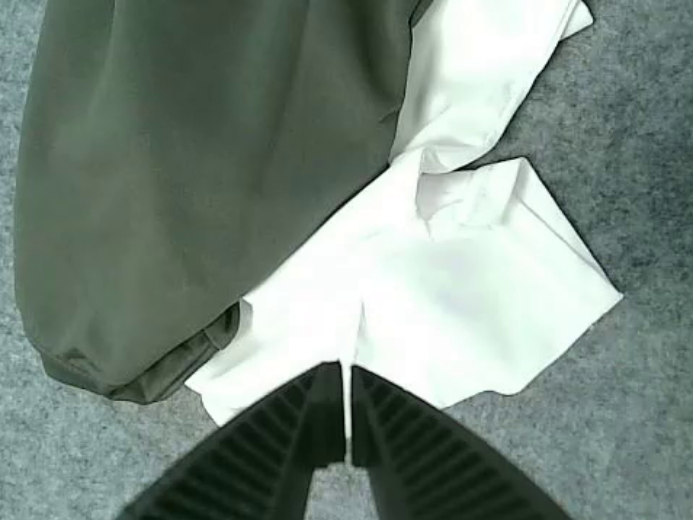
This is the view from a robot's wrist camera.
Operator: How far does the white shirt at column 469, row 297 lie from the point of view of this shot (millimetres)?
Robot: 255 mm.
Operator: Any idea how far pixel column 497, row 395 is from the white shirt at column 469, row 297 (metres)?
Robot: 0.05 m.
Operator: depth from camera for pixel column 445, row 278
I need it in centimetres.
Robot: 25 cm.
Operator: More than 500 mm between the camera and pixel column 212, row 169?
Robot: No.
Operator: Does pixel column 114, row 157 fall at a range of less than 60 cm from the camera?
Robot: Yes.
